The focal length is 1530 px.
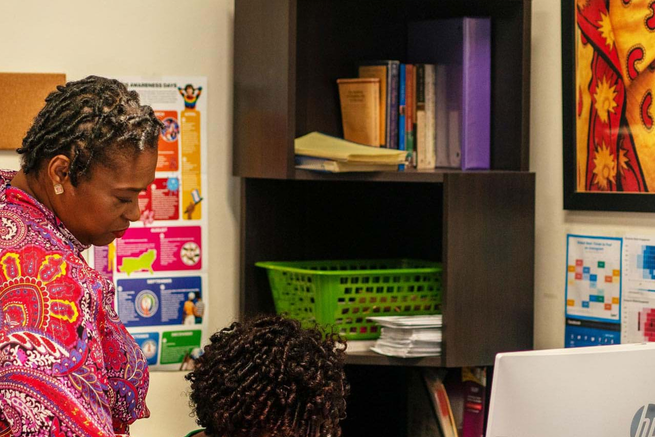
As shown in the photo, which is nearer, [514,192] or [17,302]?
[17,302]

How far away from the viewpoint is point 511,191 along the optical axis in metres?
3.10

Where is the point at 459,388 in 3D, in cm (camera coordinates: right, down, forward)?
(27, 35, 315)

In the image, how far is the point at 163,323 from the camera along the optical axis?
3.23 m

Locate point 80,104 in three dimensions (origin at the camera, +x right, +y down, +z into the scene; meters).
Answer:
(-0.37, -0.17, 2.31)

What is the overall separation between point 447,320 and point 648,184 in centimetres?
47

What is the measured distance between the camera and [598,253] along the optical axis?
3080 mm

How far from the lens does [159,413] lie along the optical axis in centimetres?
326

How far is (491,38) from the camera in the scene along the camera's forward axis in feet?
10.5

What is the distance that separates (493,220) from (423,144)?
0.77 feet

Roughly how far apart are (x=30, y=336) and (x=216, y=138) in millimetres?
1199

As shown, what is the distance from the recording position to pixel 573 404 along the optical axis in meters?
2.26

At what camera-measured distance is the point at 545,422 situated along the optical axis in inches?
88.5

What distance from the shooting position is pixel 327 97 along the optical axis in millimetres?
3368

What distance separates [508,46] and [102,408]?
1335mm

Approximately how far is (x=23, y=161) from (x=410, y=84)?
3.43ft

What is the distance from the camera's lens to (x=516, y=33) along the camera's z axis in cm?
316

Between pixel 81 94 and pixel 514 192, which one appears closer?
pixel 81 94

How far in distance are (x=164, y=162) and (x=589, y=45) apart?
0.91 metres

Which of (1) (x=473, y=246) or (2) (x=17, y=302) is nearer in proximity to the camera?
(2) (x=17, y=302)

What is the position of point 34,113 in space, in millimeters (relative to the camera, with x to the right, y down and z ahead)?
(-589, -211, 3066)
